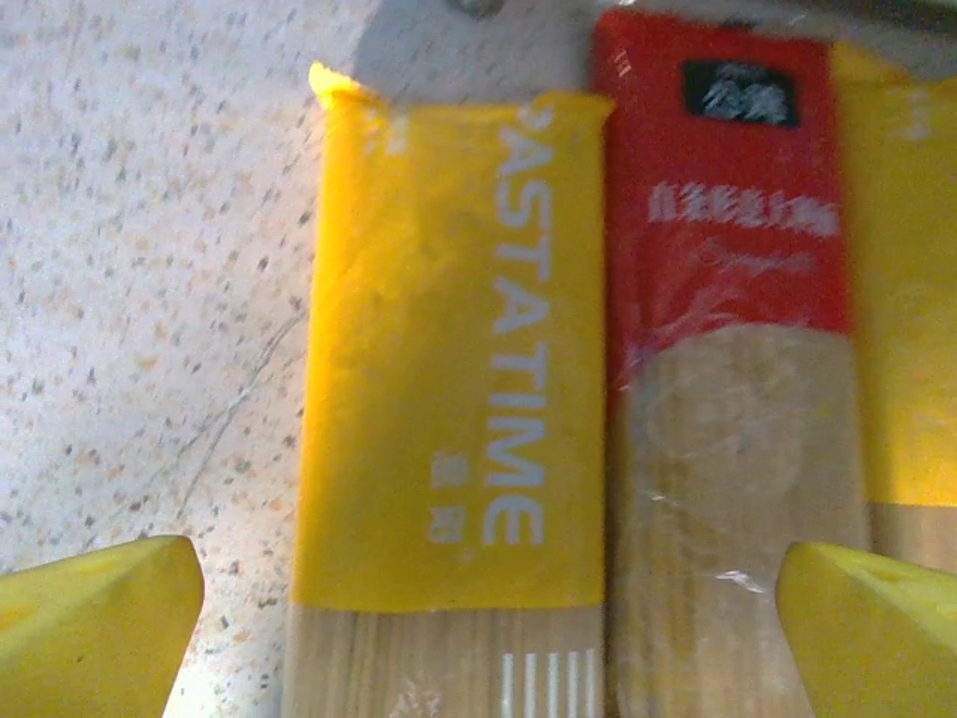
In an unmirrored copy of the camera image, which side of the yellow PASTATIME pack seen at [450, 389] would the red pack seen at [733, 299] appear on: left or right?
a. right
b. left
a
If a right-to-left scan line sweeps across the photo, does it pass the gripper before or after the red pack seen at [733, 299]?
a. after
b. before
a
